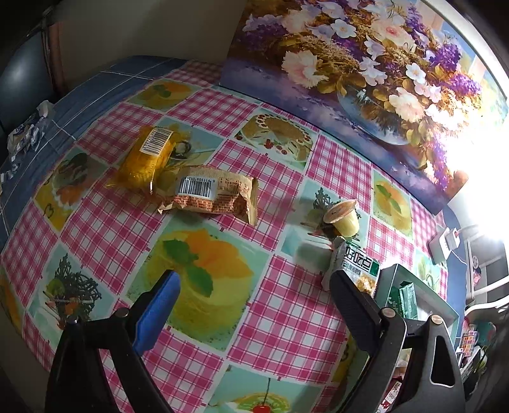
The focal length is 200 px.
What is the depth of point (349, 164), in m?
0.303
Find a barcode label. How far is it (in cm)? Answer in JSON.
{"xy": [152, 146], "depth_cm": 18.3}
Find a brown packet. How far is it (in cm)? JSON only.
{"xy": [205, 190], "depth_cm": 18.3}
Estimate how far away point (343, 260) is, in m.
0.191
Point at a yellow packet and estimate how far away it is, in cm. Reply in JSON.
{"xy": [140, 169], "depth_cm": 17.6}
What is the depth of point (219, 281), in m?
0.182
